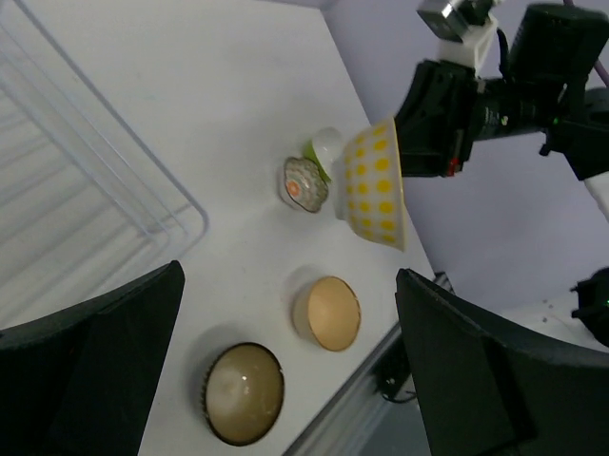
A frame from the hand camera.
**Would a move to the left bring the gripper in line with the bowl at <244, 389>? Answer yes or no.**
Yes.

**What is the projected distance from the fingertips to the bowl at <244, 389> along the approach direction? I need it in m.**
Approx. 0.064 meters.

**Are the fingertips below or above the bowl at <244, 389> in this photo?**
The fingertips appear above the bowl at <244, 389> in the photo.

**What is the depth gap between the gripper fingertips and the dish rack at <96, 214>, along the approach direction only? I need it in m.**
About 0.198 meters, forward only.

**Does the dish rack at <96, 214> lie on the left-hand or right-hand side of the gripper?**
I'd say left.

